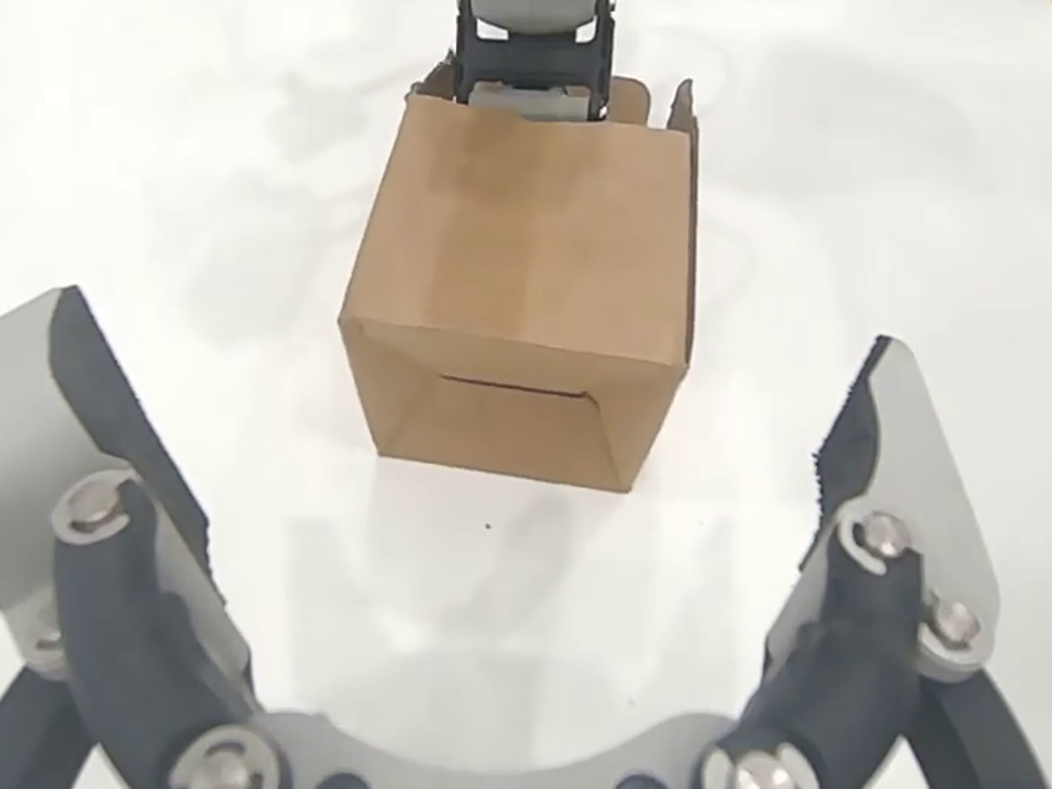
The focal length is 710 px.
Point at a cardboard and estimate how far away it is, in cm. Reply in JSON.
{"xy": [522, 294], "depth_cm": 16.9}
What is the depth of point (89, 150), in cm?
29.9
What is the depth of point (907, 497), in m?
0.09
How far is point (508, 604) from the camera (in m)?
0.20
